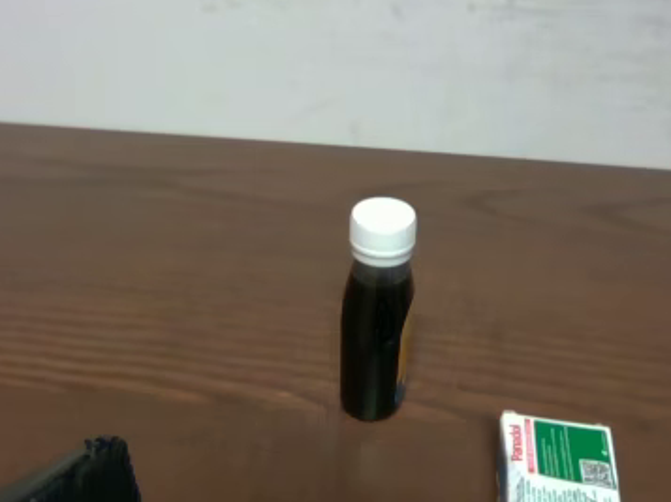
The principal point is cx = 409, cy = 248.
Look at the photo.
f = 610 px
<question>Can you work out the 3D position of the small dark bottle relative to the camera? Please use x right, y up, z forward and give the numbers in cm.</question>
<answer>(-1.7, -4.2, 28.8)</answer>
